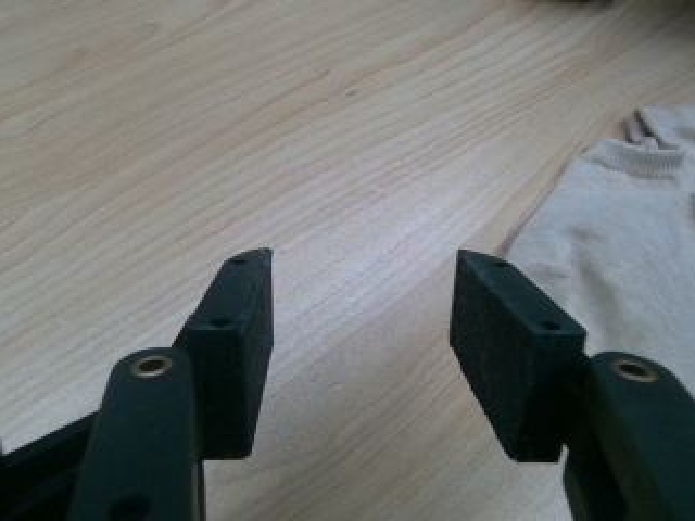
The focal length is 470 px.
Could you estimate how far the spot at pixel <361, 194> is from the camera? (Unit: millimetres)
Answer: 196mm
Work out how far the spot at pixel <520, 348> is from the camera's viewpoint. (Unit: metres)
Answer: 0.077m
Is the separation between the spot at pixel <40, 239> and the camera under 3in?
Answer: No
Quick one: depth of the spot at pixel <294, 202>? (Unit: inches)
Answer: 7.5in
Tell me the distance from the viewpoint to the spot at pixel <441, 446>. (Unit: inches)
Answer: 5.6in
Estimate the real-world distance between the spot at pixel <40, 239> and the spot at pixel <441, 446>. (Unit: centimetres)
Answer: 16.2cm
